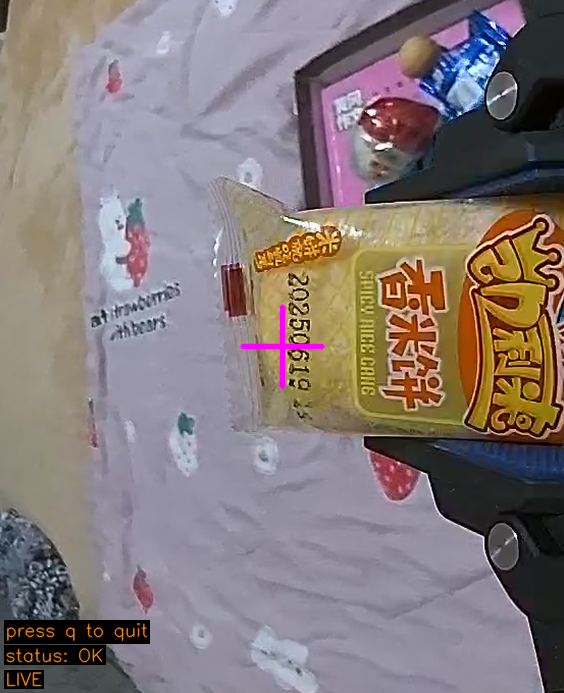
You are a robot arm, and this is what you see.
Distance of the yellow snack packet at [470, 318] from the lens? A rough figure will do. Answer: 9 cm
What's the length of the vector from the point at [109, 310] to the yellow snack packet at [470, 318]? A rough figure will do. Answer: 82 cm
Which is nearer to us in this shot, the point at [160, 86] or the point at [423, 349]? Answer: The point at [423, 349]
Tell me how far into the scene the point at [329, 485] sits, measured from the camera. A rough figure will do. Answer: 54 cm
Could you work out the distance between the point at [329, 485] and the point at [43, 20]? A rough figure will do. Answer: 120 cm
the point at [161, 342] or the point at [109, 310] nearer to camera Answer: The point at [161, 342]
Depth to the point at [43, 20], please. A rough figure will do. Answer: 119 cm
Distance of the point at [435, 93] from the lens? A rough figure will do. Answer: 42 cm
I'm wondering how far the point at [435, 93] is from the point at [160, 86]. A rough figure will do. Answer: 44 cm
